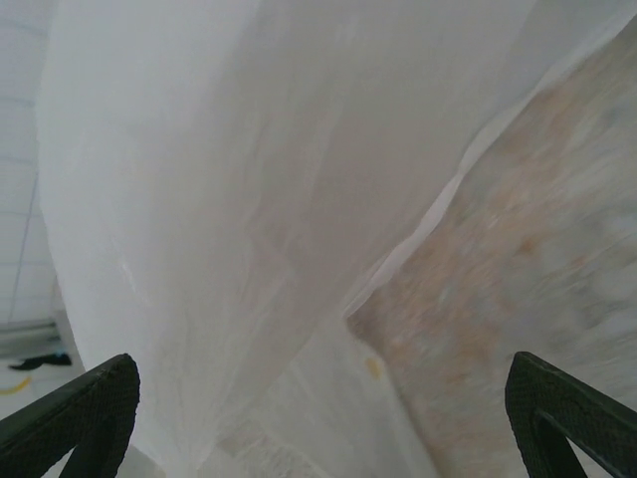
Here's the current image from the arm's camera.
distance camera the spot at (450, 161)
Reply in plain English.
The camera's distance to the spot at (450, 161) comes out to 182 mm.
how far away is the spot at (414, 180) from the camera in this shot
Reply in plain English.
The spot at (414, 180) has a depth from the camera of 187 mm.
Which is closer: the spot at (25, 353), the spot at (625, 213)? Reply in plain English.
The nearer to the camera, of the spot at (25, 353) and the spot at (625, 213), is the spot at (625, 213).
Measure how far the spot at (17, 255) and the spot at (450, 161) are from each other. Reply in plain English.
Straight-line distance, the spot at (17, 255) to the spot at (450, 161): 575 mm.
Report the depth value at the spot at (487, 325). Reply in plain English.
The distance from the camera to the spot at (487, 325) is 171 mm.
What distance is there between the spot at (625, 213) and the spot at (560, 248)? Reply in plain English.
The vector from the spot at (625, 213) to the spot at (560, 248) has a length of 24 mm.
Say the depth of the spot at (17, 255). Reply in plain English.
The spot at (17, 255) sits 517 mm from the camera.
